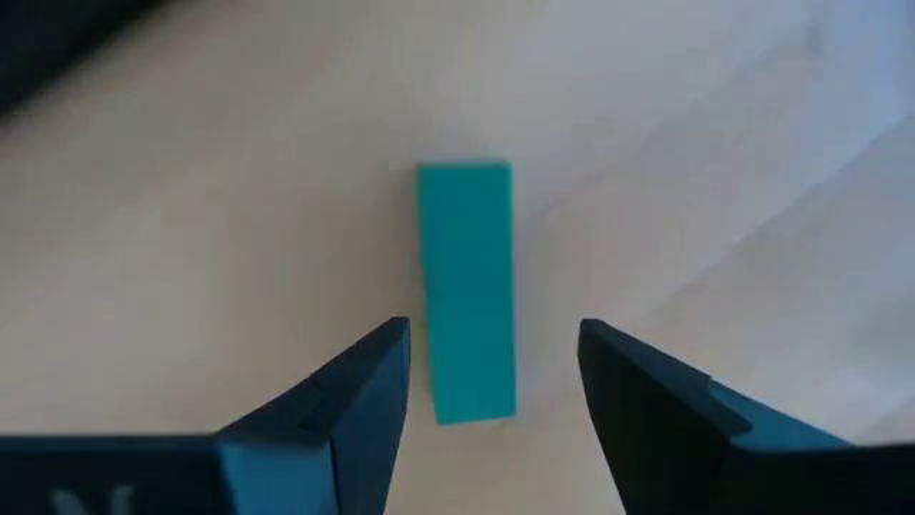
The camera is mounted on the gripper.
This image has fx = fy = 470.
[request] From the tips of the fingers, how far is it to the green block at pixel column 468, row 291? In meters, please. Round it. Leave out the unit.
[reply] 0.03
